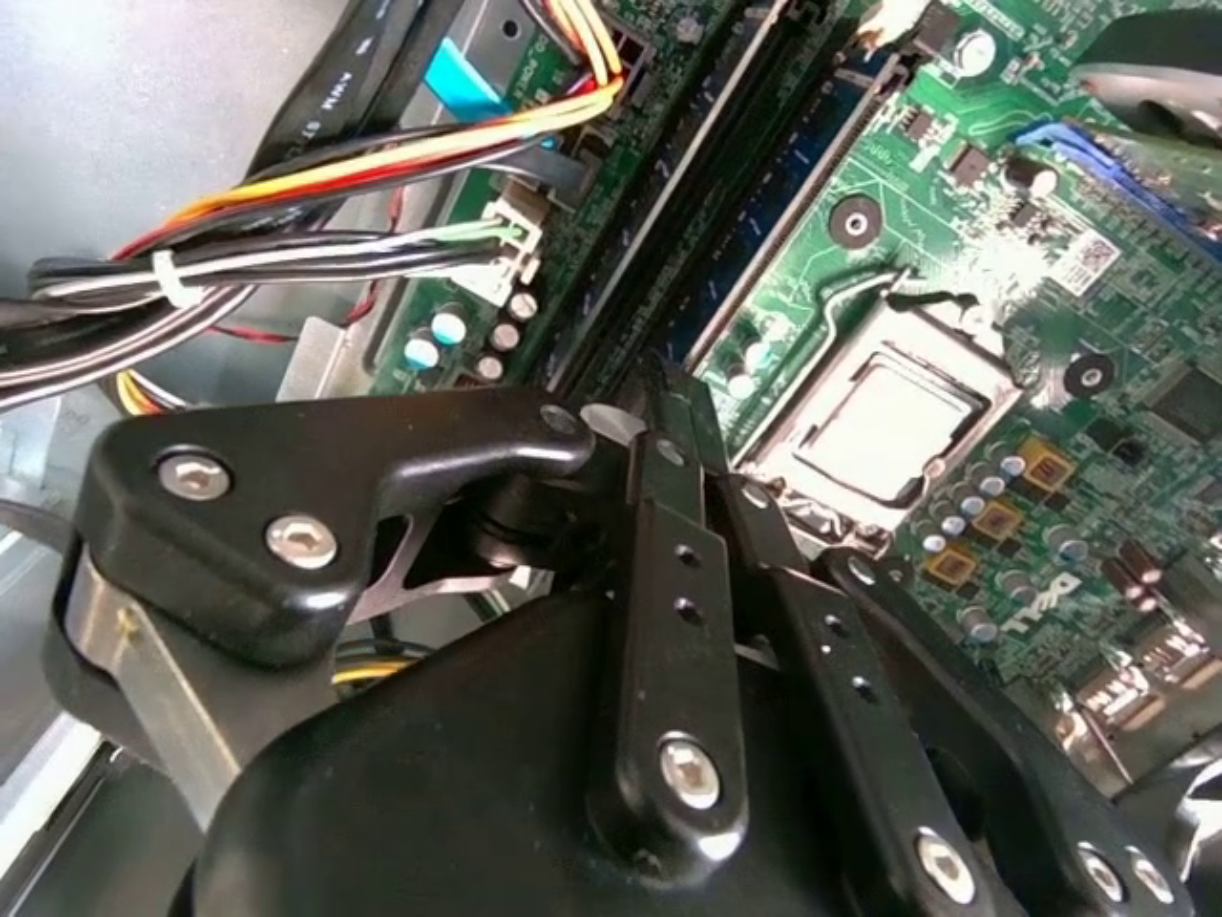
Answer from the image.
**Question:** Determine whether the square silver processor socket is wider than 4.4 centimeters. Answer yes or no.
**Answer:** Yes.

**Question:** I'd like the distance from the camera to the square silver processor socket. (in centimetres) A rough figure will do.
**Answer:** 19 centimeters.

